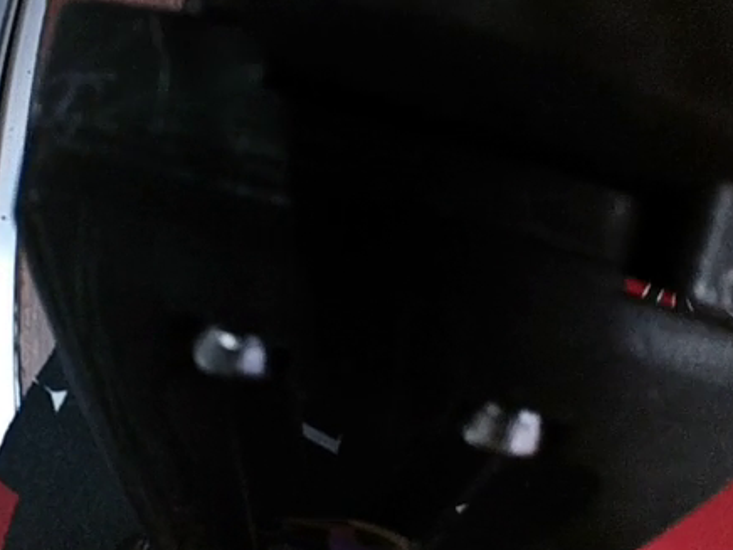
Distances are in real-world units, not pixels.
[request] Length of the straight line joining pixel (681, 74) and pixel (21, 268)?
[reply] 12.6 cm
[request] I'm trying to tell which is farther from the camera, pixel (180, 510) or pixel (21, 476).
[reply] pixel (21, 476)
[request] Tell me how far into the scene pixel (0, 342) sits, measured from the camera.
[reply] 10.2 cm
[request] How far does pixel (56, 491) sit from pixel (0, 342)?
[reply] 3.4 cm
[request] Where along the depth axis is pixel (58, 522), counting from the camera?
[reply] 9.0 cm
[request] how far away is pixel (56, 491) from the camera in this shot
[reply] 9.2 cm
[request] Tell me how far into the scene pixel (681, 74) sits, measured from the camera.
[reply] 2.5 cm
